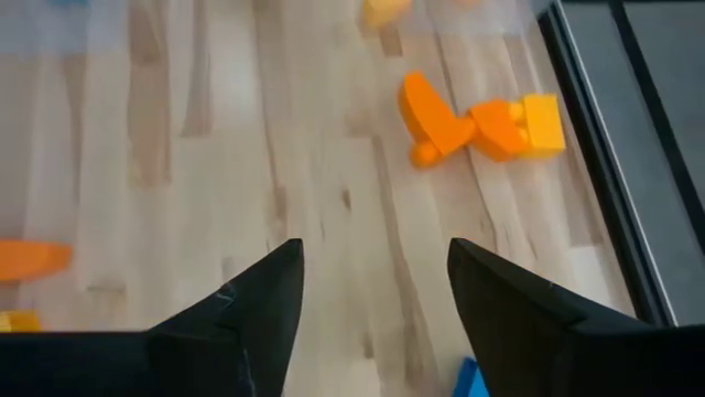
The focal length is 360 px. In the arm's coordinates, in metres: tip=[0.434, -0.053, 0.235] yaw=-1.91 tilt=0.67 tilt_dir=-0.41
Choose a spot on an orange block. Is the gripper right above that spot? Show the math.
Orange block: at (30, 258)
Where the gripper would land: (348, 293)
Gap right in the picture ≈ -0.273 m
Gap up in the picture ≈ 0.026 m
Picture right, in the arm's axes = (cos(yaw), sin(yaw)) = (cos(-1.91), sin(-1.91)) = (-0.333, -0.943)
Picture up, in the arm's axes = (-sin(yaw), cos(yaw)) = (0.943, -0.333)
Move = gap right × picture right + gap up × picture up = -0.273 × (-0.333, -0.943) + 0.026 × (0.943, -0.333) = (0.115, 0.249) m
Target = tip + move = (0.434, -0.053) + (0.115, 0.249) = (0.549, 0.196) m
Length of the move = √(0.115² + 0.249²) = 0.274 m
Lined up (within 0.02 m)? 0.274 ≥ 0.02, so no
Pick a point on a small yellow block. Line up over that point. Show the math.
Small yellow block: at (534, 114)
Where the gripper would land: (348, 293)
Gap right in the picture ≈ 0.197 m
Gap up in the picture ≈ 0.183 m
Picture right, in the arm's axes = (cos(yaw), sin(yaw)) = (cos(-1.91), sin(-1.91)) = (-0.333, -0.943)
Picture up, in the arm's axes = (-sin(yaw), cos(yaw)) = (0.943, -0.333)
Move = gap right × picture right + gap up × picture up = 0.197 × (-0.333, -0.943) + 0.183 × (0.943, -0.333) = (0.107, -0.247) m
Target = tip + move = (0.434, -0.053) + (0.107, -0.247) = (0.541, -0.300) m
Length of the move = √(0.107² + (-0.247)²) = 0.269 m
Lined up already (within 0.02 m)? 0.269 ≥ 0.02, so no
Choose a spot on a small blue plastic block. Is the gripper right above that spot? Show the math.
Small blue plastic block: at (468, 382)
Where the gripper would land: (348, 293)
Gap right in the picture ≈ 0.105 m
Gap up in the picture ≈ -0.076 m
Picture right, in the arm's axes = (cos(yaw), sin(yaw)) = (cos(-1.91), sin(-1.91)) = (-0.333, -0.943)
Picture up, in the arm's axes = (-sin(yaw), cos(yaw)) = (0.943, -0.333)
Move = gap right × picture right + gap up × picture up = 0.105 × (-0.333, -0.943) + (-0.076) × (0.943, -0.333) = (-0.107, -0.074) m
Target = tip + move = (0.434, -0.053) + (-0.107, -0.074) = (0.327, -0.127) m
Length of the move = √((-0.107)² + (-0.074)²) = 0.130 m
Lined up (within 0.02 m)? 0.130 ≥ 0.02, so no
